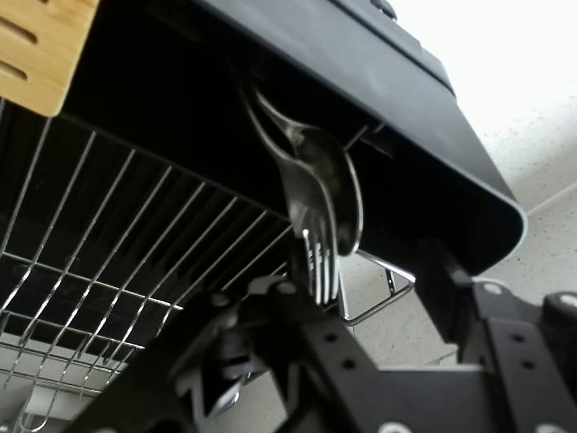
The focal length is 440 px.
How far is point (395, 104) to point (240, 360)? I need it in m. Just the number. 0.112
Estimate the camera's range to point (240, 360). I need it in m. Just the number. 0.117
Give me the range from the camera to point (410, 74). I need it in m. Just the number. 0.223
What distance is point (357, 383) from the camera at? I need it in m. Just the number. 0.080
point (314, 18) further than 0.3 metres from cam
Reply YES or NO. NO
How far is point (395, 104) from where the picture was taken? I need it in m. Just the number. 0.172
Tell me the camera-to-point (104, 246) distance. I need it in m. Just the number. 0.355
